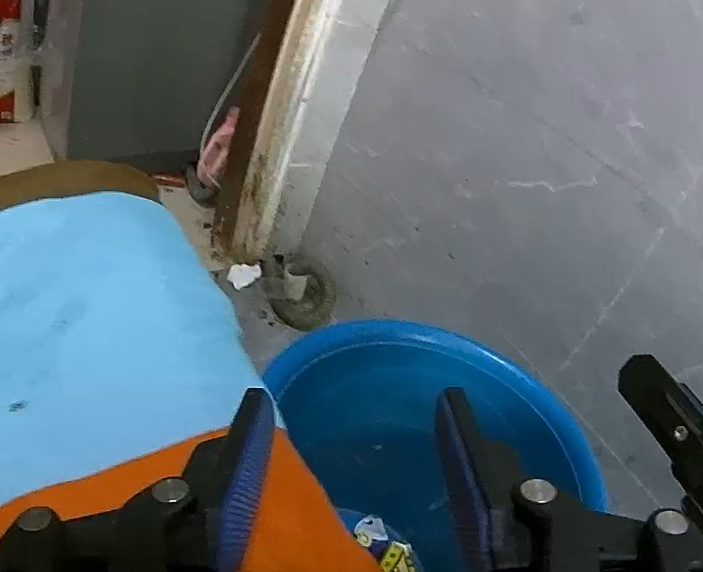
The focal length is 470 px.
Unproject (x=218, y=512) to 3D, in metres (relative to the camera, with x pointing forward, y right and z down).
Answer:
(0.073, -0.023, 0.040)

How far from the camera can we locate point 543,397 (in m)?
0.371

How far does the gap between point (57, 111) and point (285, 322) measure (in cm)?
79.5

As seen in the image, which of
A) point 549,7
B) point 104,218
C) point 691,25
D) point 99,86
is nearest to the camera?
point 104,218

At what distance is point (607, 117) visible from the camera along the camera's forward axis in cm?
49.8

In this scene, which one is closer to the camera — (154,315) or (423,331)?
(154,315)

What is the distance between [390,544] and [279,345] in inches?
19.57

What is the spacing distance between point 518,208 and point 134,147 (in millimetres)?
911

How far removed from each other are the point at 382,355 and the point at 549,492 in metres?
0.325

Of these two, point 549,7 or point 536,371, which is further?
point 536,371

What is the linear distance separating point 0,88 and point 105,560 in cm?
159.5

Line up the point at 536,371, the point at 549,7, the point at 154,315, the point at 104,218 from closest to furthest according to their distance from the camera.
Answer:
the point at 154,315 → the point at 104,218 → the point at 549,7 → the point at 536,371

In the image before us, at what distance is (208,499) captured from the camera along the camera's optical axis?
7.7 cm

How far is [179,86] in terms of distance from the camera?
100.9 centimetres

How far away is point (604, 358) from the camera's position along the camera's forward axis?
0.556 metres

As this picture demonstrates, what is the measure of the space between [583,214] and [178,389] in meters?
0.559

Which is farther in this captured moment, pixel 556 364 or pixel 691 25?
pixel 556 364

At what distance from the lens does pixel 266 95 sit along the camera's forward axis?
0.821m

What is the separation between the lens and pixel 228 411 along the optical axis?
142 millimetres

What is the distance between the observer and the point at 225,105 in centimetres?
110.6

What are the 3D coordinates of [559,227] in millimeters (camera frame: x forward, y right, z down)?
(584, 279, -79)

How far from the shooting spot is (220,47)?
0.999 m

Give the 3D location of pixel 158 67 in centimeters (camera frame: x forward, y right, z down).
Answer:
(93.6, -44.7, -50.5)
